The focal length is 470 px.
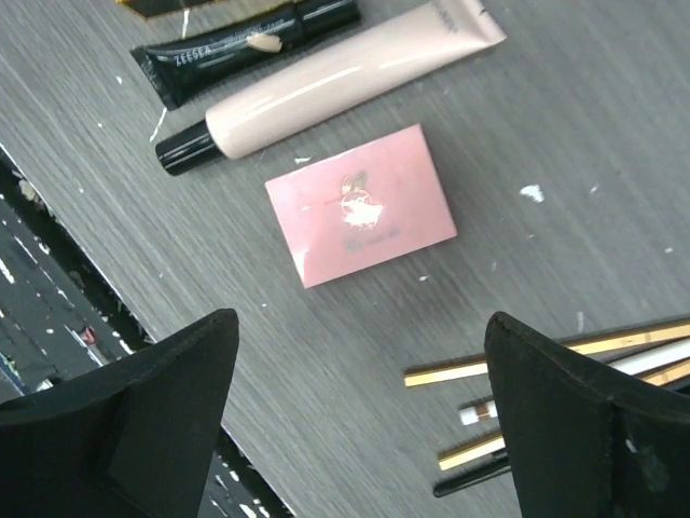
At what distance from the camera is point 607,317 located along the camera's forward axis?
0.211 m

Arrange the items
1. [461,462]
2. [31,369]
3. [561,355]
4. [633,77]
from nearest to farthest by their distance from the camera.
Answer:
1. [561,355]
2. [633,77]
3. [461,462]
4. [31,369]

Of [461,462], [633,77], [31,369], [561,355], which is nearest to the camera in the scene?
[561,355]

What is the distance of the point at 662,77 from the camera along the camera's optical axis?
195 mm

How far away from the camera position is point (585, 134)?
0.663 feet

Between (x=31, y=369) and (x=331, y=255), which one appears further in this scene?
(x=31, y=369)

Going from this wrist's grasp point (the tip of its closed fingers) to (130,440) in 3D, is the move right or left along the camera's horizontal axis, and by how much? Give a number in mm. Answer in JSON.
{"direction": "left", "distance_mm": 43}

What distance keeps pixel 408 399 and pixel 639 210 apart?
0.456 feet

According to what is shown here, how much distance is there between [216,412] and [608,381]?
3.90 inches

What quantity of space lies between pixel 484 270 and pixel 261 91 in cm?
12.6

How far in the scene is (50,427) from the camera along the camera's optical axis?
6.5cm

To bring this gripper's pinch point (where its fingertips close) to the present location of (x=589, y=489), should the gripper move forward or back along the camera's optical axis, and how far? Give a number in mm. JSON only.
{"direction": "back", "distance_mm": 71}

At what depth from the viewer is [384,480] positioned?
9.23 inches

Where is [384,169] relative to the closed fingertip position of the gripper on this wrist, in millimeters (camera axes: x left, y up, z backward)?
(-13, 59, -54)

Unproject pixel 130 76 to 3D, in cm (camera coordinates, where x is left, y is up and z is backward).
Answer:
(9.9, 8.5, -22.1)

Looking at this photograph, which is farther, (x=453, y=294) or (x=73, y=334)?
(x=73, y=334)

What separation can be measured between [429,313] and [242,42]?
14.5 cm

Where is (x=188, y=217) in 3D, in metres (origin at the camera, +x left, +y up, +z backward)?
(0.075, 0.020, -0.227)

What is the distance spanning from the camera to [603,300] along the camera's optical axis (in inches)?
8.29

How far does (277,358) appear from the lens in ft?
0.761

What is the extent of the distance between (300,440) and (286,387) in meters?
0.029

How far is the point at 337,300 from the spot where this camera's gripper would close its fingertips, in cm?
7.6

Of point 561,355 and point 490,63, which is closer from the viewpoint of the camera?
point 561,355

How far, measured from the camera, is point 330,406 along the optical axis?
23.2 centimetres

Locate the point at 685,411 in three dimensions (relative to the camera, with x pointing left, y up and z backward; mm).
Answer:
(-50, -23, -66)

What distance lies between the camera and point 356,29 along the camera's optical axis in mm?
206

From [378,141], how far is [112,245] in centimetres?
14.0
